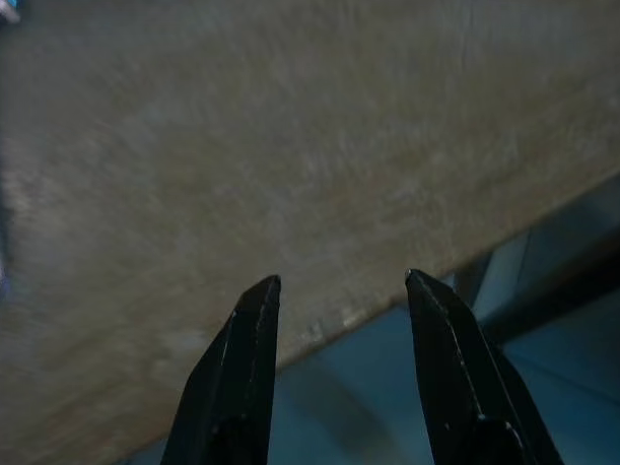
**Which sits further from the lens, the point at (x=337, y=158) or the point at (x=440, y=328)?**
point at (x=337, y=158)

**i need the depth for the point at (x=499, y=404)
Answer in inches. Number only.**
2.6

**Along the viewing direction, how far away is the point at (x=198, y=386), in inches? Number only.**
2.9

